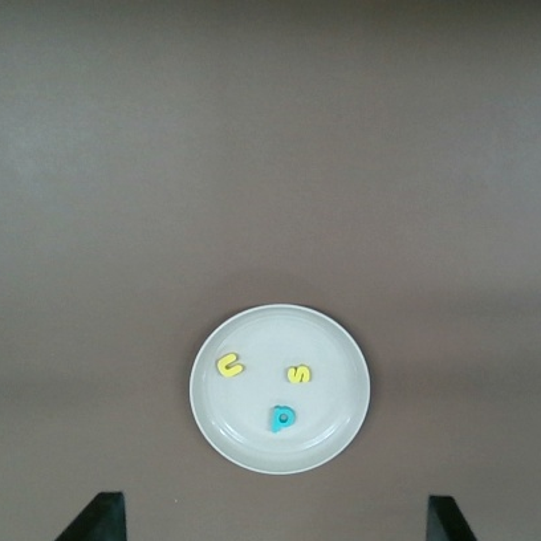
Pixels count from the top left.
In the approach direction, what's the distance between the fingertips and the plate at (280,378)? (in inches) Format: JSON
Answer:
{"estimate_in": 16.3}
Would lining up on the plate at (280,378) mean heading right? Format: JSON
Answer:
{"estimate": false}
